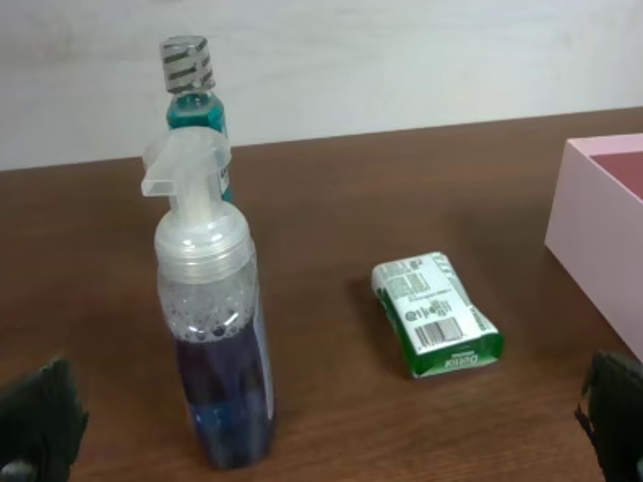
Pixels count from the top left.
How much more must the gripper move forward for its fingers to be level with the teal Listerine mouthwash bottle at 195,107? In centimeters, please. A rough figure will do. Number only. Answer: 26
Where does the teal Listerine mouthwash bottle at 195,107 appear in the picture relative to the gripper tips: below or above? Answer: above
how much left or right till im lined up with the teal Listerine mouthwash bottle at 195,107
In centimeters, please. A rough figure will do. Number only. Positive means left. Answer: 9
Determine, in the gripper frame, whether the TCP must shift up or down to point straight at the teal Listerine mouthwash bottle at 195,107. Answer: down
